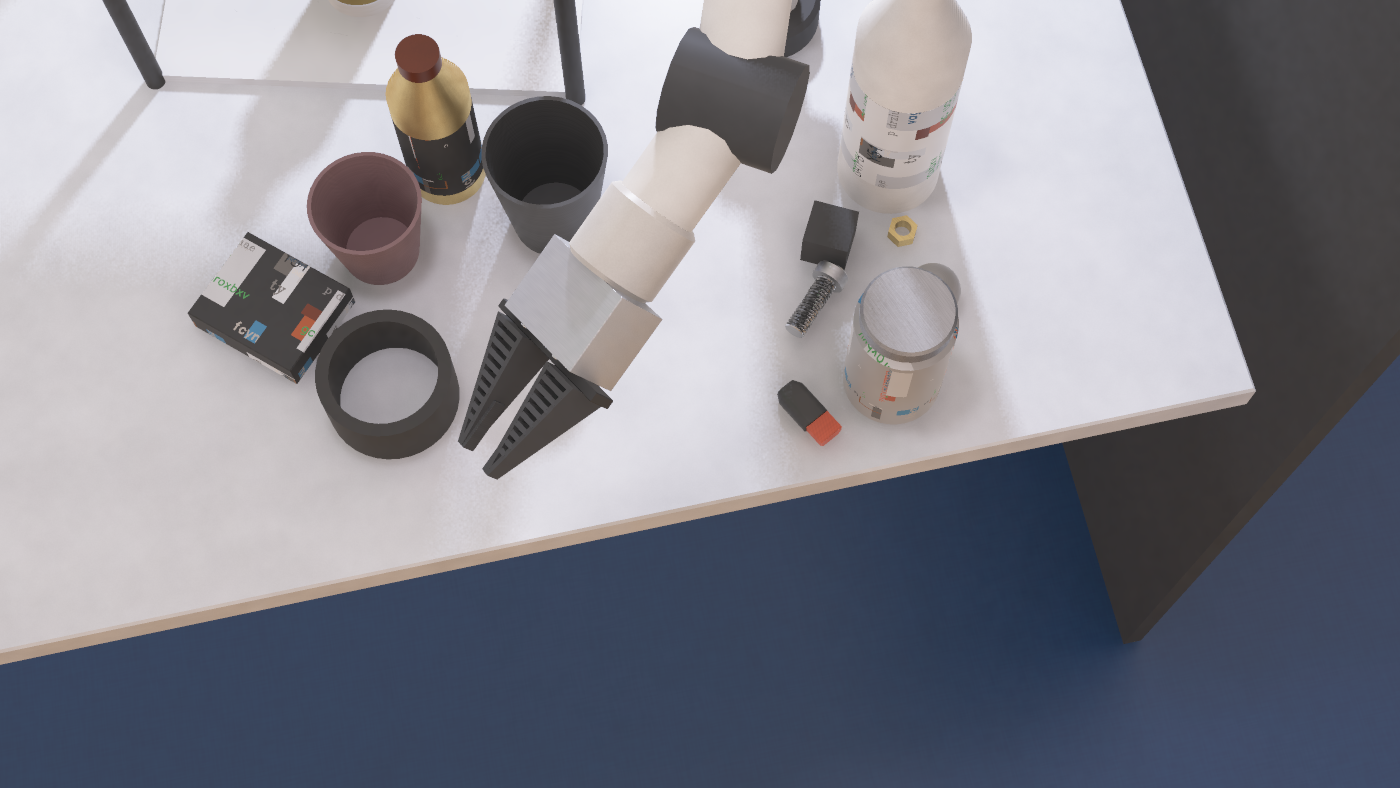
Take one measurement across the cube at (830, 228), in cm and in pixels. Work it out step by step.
Real size ≈ 4.0 cm
Edges: (822, 260), (837, 206)
Size in pixels = sqrt((837 - 822)^2 + (260 - 206)^2) = 56 px
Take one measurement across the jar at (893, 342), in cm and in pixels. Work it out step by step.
Real size ≈ 6.7 cm
Edges: (851, 329), (948, 361)
Size in pixels = sqrt((948 - 851)^2 + (361 - 329)^2) = 102 px
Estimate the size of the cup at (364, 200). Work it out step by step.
Real size ≈ 9.1 cm
Edges: (364, 152), (364, 281)
Size in pixels = 281 - 152 = 129 px
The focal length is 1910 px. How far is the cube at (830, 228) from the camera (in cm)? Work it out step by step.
Depth = focal length * real size / size in pixels = 1910 * 4.0 / 56 = 136.4 cm
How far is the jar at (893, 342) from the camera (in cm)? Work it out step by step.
Depth = focal length * real size / size in pixels = 1910 * 6.7 / 102 = 125.5 cm
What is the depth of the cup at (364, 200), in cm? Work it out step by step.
Depth = focal length * real size / size in pixels = 1910 * 9.1 / 129 = 134.7 cm
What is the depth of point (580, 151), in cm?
137.4
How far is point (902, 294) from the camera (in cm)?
125.2
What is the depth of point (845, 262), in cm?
138.5
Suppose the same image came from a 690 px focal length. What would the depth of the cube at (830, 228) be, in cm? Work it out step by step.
Depth = focal length * real size / size in pixels = 690 * 4.0 / 56 = 49.3 cm
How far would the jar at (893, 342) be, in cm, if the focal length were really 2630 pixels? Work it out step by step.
Depth = focal length * real size / size in pixels = 2630 * 6.7 / 102 = 172.8 cm
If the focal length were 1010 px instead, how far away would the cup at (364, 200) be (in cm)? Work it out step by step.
Depth = focal length * real size / size in pixels = 1010 * 9.1 / 129 = 71.2 cm
